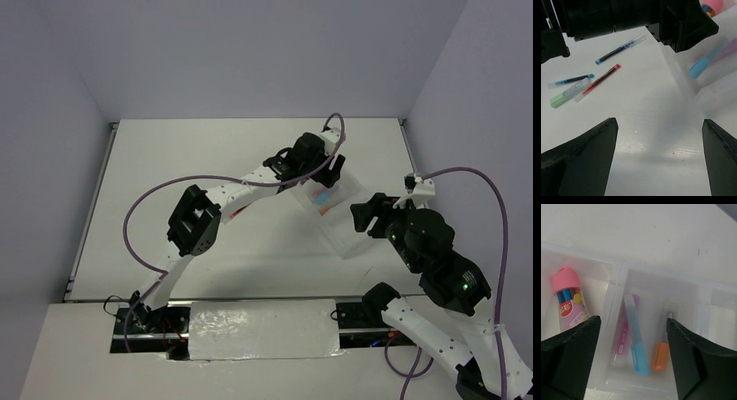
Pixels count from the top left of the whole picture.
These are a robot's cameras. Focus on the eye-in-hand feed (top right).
Taken left-right from the claw, the red pen at 600,79 is located 0.160 meters left.
From the lens, the red pen at 600,79 is about 0.560 meters away.
